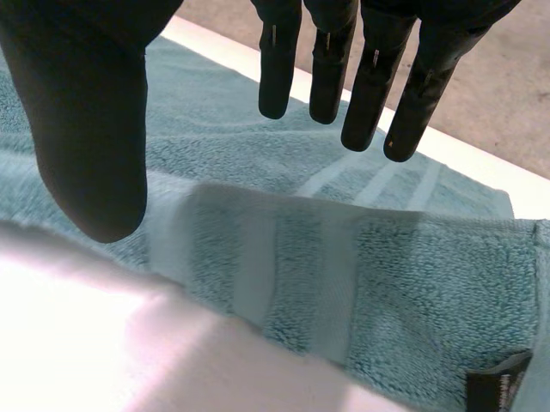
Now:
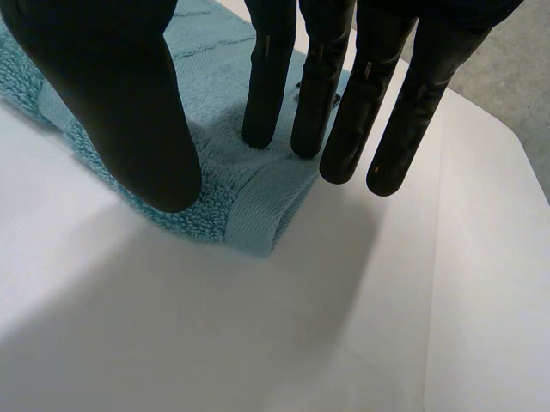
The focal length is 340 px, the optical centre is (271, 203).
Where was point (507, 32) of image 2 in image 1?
out of view
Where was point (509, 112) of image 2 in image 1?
out of view
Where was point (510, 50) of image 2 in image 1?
out of view
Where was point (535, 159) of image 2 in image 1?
out of view
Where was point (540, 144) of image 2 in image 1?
out of view
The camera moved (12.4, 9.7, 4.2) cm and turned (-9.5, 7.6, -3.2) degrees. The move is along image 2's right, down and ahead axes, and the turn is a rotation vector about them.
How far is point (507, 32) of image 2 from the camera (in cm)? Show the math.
In image 1: out of view, so can't triangulate
Estimated depth ≈ 47.3 cm
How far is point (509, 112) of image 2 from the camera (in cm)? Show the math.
In image 1: out of view, so can't triangulate
Estimated depth ≈ 51.9 cm
